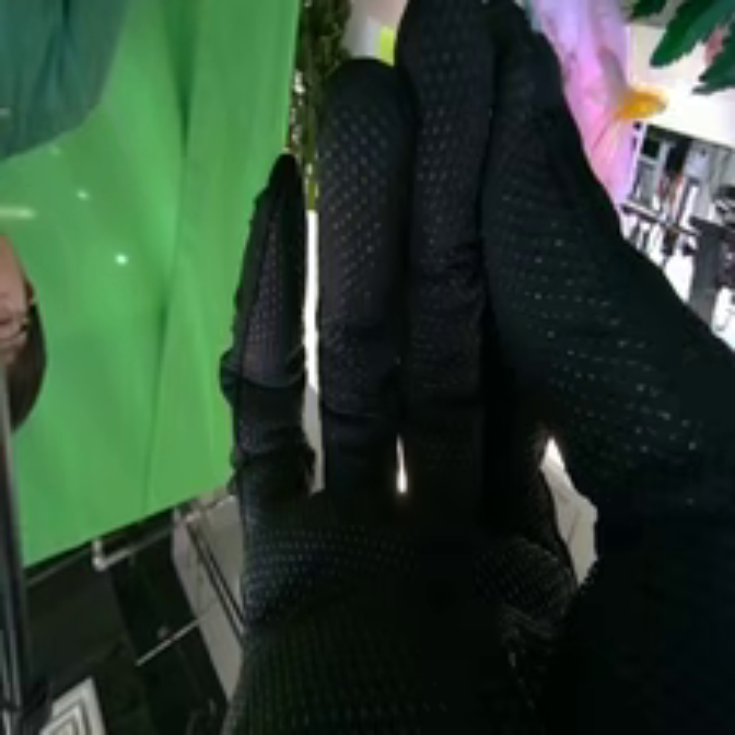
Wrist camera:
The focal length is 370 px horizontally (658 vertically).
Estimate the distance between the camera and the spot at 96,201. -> roughly 0.942 m
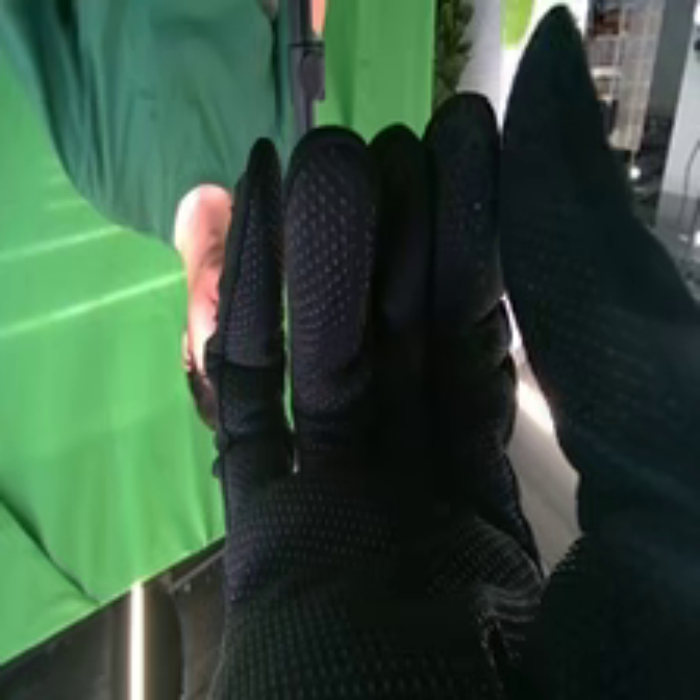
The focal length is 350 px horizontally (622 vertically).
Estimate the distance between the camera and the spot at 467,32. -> roughly 2.261 m
